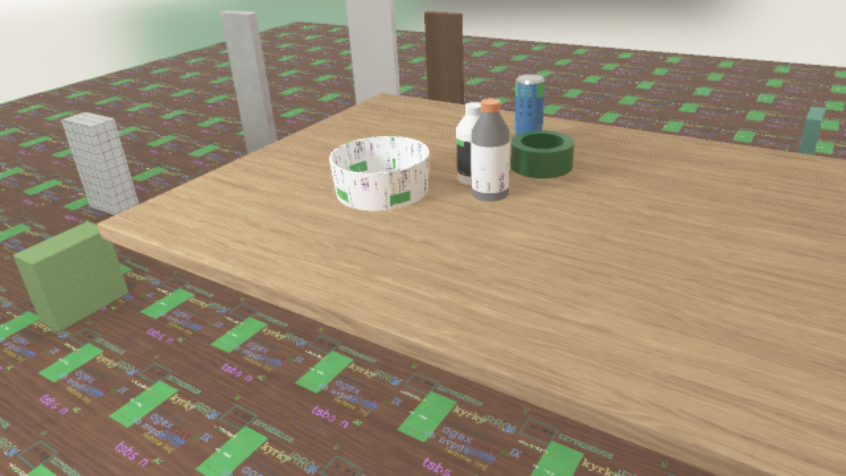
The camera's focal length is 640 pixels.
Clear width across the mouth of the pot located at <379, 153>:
16.1 cm
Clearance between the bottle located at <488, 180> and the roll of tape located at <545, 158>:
6.1 cm
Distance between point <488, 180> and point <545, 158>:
13.2 cm
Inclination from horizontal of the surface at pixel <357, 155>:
86°
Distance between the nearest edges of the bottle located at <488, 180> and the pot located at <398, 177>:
7.2 cm
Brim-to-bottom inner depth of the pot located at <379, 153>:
6.3 cm
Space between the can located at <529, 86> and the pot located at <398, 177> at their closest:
21.8 cm
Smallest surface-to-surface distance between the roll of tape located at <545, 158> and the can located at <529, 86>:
2.1 cm
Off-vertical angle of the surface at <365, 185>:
4°
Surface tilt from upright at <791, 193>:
90°
